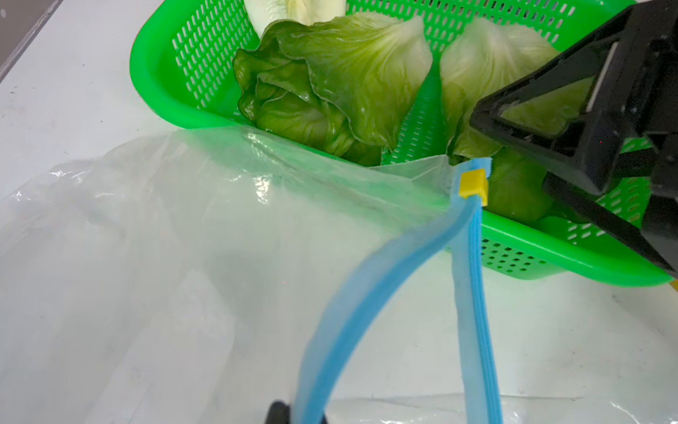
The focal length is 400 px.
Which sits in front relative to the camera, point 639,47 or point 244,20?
Point 639,47
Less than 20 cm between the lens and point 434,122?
Nope
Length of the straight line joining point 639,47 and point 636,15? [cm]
1.5 cm
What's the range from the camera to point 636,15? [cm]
15.9 cm
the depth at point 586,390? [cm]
30.1 cm
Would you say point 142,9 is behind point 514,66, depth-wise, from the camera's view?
Yep
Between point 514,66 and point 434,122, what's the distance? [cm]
10.3 cm
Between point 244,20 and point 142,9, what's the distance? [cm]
15.4 cm
